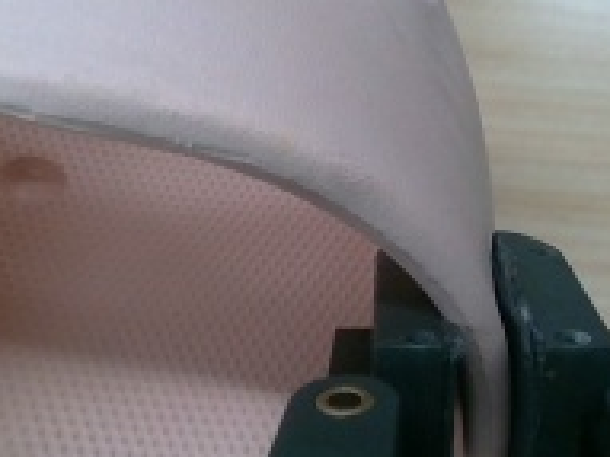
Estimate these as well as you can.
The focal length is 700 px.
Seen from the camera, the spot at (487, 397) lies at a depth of 8.2 centimetres.
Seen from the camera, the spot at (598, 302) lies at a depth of 20.3 centimetres.
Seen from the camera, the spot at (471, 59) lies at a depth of 25.1 centimetres.
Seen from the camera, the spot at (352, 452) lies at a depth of 6.2 centimetres.
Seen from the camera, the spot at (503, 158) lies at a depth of 23.1 centimetres.
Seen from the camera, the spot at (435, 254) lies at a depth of 7.9 centimetres.
